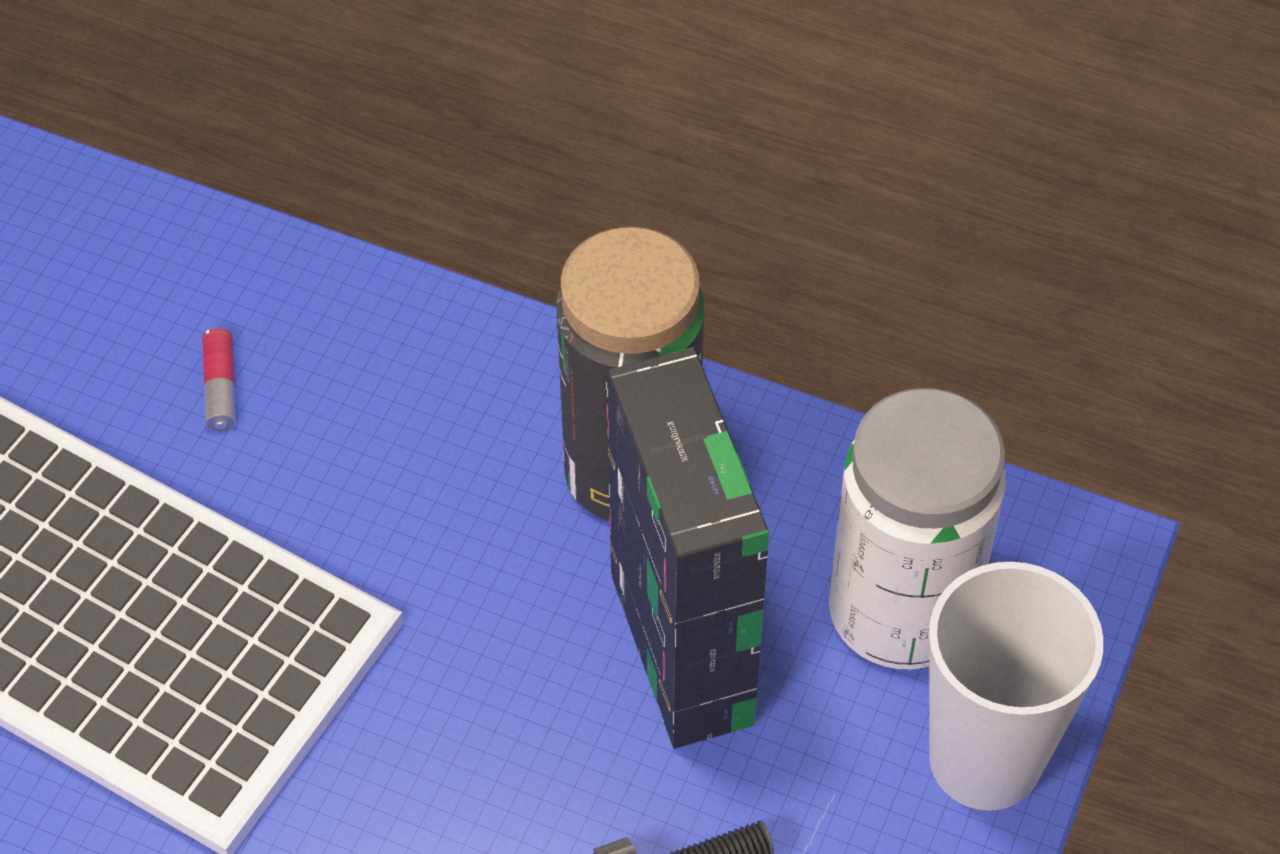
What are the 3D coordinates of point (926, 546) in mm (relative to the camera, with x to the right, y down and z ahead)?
(114, 48, 1007)

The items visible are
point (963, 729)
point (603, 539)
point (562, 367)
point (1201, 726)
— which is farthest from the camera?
point (1201, 726)

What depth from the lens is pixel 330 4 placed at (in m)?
2.229

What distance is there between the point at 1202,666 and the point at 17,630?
3.392 ft

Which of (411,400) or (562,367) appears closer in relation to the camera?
(562,367)

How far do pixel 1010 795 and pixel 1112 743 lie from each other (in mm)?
804

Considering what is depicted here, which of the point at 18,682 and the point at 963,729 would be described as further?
the point at 18,682

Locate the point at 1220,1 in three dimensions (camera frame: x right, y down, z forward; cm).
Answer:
(51.2, -37.5, 222.9)

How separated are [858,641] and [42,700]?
0.349m

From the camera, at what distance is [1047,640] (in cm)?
102.8

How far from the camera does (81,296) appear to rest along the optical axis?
3.977ft

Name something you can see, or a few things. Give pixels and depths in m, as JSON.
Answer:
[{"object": "battery", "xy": [218, 380], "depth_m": 1.167}, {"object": "box", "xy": [685, 545], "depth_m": 0.946}]

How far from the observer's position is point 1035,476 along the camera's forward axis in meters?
1.154

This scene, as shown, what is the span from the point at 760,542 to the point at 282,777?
0.246 meters

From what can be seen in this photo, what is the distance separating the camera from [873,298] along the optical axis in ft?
6.724

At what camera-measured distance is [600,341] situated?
1.025m

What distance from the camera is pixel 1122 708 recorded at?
1.843 m

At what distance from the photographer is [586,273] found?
103.4cm
